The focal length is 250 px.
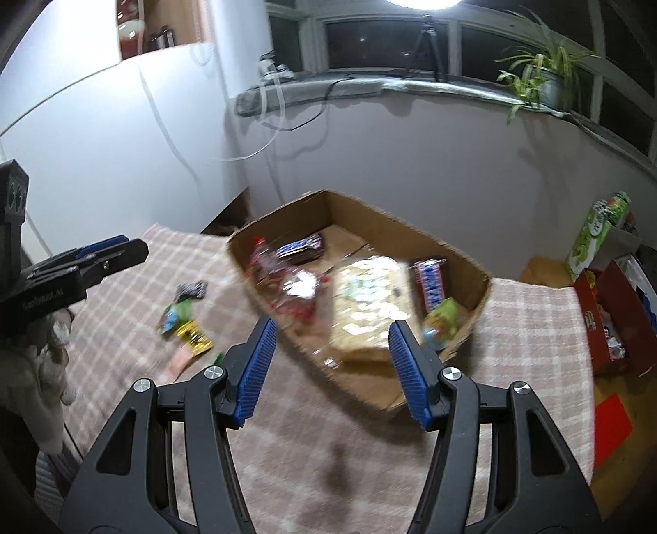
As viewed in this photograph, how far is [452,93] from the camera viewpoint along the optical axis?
0.420 meters

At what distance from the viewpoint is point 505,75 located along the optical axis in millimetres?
311

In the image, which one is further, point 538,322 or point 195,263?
point 195,263

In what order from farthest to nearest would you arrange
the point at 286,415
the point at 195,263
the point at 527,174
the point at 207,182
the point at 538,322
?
the point at 207,182 > the point at 527,174 > the point at 195,263 > the point at 538,322 > the point at 286,415

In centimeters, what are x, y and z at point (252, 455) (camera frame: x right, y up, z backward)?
(-6.7, -17.1, -16.4)

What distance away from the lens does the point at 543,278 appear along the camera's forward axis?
0.546 m

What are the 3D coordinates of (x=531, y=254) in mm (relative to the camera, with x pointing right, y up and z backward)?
(620, 13, -598)

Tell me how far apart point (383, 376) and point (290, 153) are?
63.8 cm

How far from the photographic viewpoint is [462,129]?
0.470 metres

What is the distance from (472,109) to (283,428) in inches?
25.57

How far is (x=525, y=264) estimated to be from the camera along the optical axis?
0.627 metres

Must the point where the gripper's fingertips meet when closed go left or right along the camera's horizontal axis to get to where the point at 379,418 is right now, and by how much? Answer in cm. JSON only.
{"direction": "right", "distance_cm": 4.0}

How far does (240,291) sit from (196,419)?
10.52 inches

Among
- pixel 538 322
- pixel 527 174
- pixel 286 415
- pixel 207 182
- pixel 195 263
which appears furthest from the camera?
pixel 207 182

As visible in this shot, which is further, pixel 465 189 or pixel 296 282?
pixel 465 189

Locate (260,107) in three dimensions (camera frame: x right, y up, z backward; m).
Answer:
(-0.188, 0.411, -0.579)

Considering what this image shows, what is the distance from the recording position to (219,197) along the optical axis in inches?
27.22

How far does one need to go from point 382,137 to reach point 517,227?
45.2 centimetres

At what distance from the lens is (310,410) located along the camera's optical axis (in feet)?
0.649

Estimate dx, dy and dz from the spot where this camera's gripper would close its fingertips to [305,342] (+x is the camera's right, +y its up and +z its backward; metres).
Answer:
(-0.026, -0.047, -0.115)

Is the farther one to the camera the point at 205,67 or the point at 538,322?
the point at 205,67

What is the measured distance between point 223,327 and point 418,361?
0.249 meters

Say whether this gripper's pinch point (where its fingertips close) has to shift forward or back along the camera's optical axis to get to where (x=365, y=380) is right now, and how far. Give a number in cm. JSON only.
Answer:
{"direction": "forward", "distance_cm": 7.8}

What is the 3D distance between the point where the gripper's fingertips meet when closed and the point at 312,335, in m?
0.129

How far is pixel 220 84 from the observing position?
551 millimetres

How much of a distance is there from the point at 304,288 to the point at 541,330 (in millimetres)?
282

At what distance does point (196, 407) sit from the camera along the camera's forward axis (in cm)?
5.5
